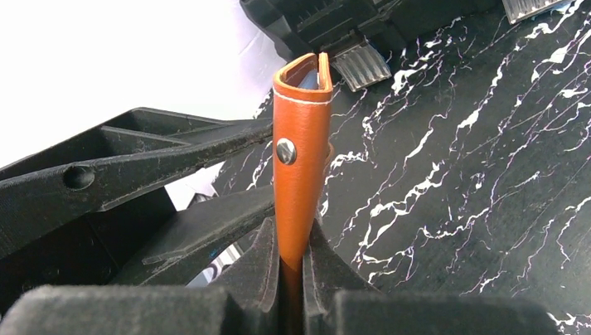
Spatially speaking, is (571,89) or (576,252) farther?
(571,89)

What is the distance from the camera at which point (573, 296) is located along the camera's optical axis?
1.065 feet

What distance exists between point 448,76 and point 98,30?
49.2 centimetres

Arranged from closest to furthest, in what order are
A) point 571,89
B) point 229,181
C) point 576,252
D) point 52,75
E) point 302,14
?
point 576,252, point 571,89, point 302,14, point 52,75, point 229,181

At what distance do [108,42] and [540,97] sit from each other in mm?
574

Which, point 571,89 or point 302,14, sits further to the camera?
point 302,14

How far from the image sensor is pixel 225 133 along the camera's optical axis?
154 mm

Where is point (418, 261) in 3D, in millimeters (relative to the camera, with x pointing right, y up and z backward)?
(148, -113, -427)

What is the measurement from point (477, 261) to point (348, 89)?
1.062 ft

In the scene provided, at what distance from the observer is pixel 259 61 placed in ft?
2.247

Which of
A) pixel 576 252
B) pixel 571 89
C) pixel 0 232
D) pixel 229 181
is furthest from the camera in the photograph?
pixel 229 181

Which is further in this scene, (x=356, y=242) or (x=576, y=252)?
(x=356, y=242)

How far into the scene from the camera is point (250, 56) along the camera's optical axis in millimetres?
671

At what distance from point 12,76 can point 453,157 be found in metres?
0.593

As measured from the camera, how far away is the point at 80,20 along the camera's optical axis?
0.502 metres

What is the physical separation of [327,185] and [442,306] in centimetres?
52.4

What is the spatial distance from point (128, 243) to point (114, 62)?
47.3 cm

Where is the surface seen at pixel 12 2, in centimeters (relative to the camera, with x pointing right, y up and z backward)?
(-35.4, 20.6, -45.5)

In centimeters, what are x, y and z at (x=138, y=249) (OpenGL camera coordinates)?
(-7.6, -3.9, -17.2)

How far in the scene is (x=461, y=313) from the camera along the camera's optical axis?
0.104 feet

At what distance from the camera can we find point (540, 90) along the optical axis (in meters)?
0.398

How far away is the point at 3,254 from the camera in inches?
4.39

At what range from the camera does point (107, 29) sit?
525 millimetres
